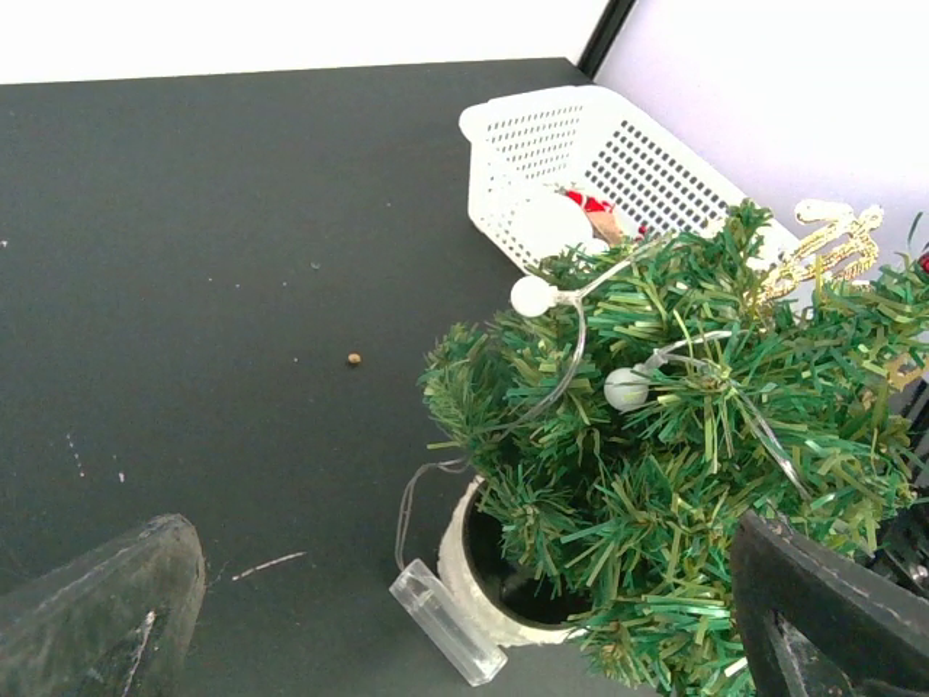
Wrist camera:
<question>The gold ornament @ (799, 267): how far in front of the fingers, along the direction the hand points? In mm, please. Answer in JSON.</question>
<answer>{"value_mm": 138}</answer>
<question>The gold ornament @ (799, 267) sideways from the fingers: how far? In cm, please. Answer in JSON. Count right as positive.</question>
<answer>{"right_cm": 12.4}</answer>
